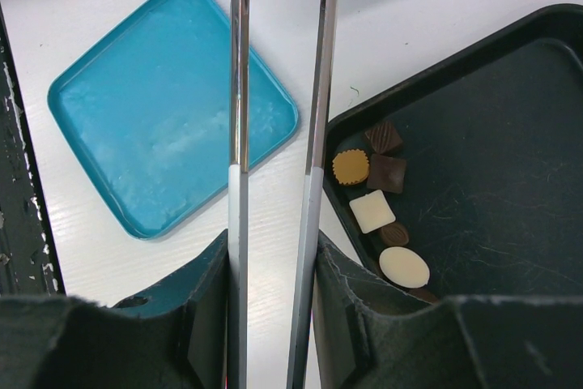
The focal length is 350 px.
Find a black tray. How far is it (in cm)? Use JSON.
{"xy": [503, 117], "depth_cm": 27.9}
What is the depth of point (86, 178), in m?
0.33
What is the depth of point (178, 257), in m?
0.31
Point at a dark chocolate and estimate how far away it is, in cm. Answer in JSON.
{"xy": [388, 168], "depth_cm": 27.2}
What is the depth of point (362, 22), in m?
0.30
